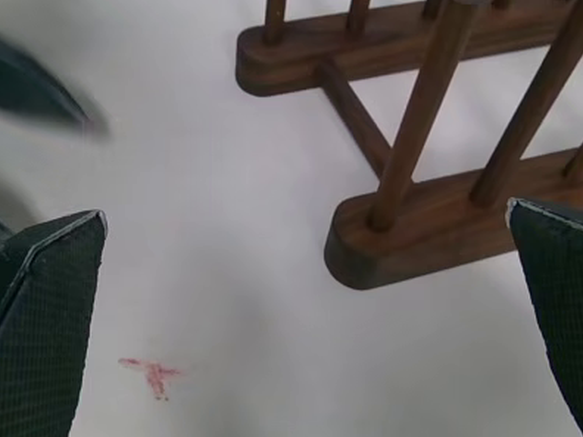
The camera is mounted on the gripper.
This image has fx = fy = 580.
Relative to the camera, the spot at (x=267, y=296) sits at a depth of 182 mm.
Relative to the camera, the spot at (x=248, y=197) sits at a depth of 205 mm.
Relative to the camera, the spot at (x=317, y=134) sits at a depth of 231 mm.
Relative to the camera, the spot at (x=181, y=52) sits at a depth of 251 mm.
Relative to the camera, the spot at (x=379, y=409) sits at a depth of 164 mm.
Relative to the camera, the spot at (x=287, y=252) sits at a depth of 194 mm.
